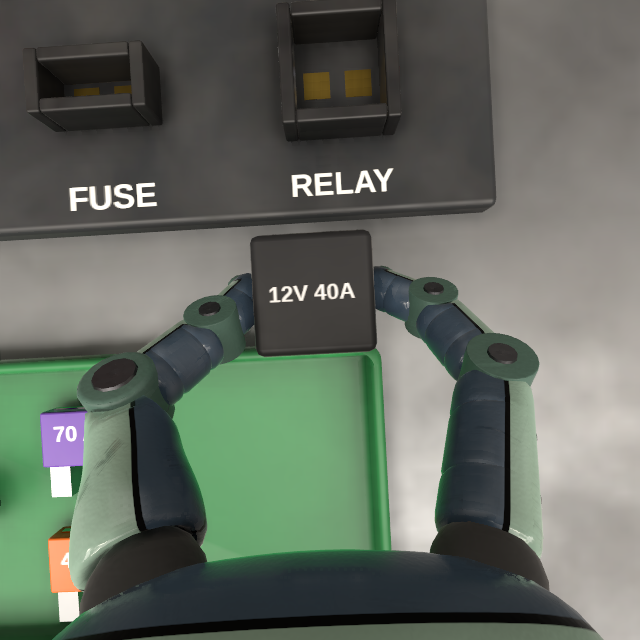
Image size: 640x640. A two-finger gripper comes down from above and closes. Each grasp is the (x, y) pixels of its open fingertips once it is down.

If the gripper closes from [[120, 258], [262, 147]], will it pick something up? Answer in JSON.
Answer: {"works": false, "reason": "misses"}

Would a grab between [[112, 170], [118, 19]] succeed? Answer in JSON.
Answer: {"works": true}

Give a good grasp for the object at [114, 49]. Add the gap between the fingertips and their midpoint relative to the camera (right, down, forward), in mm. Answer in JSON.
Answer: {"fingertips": [[99, 34], [105, 155]], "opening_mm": 46, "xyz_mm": [-83, -86, 134]}

